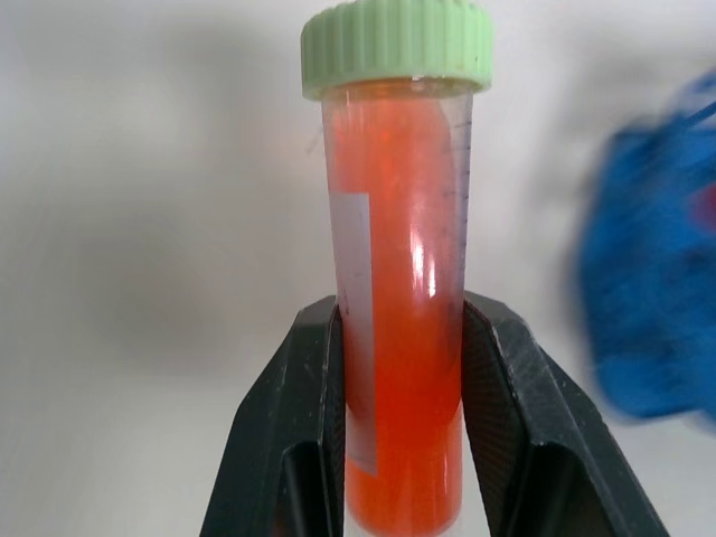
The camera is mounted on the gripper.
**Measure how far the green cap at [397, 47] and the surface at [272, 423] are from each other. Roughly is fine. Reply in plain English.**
The vector from the green cap at [397, 47] to the surface at [272, 423] has a length of 6 centimeters.

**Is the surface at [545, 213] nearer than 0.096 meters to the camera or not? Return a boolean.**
false

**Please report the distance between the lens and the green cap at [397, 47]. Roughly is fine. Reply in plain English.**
The green cap at [397, 47] sits 6 centimeters from the camera.

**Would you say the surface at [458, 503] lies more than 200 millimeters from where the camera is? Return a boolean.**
false

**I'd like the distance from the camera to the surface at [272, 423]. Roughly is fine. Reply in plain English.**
The distance between the lens and the surface at [272, 423] is 6 centimeters.

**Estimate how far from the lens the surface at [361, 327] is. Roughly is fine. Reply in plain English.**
The distance between the lens and the surface at [361, 327] is 8 centimeters.

